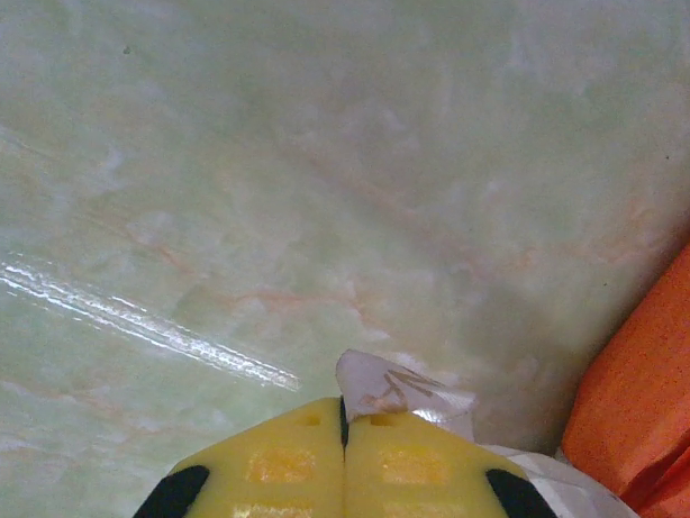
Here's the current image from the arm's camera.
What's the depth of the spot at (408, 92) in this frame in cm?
13.0 centimetres
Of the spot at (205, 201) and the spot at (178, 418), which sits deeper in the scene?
the spot at (178, 418)
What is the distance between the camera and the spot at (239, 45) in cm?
11.3 centimetres
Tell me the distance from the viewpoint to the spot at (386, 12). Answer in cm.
11.9 centimetres
